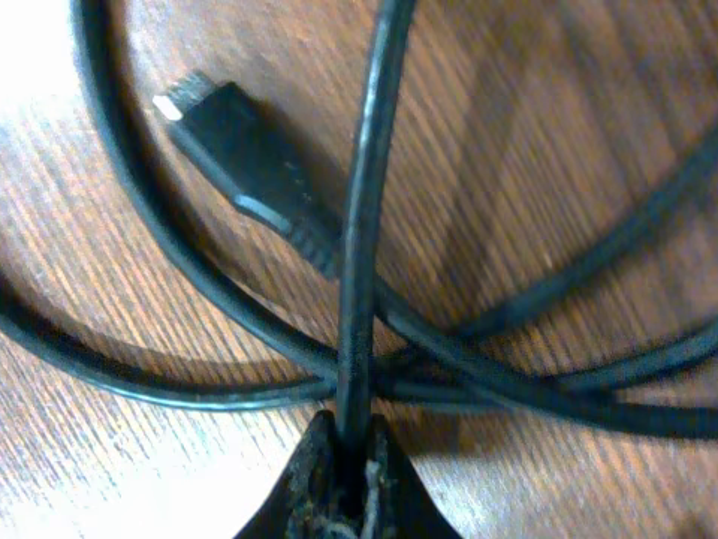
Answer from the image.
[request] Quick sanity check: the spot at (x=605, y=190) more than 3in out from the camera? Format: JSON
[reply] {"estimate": true}
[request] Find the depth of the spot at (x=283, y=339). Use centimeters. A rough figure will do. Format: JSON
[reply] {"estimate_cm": 9}
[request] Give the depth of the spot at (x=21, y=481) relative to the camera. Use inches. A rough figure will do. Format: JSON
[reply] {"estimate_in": 4}
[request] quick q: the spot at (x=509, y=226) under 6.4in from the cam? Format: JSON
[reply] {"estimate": true}
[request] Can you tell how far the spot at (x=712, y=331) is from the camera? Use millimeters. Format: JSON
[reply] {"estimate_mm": 91}
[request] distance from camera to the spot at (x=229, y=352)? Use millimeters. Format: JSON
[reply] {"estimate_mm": 99}
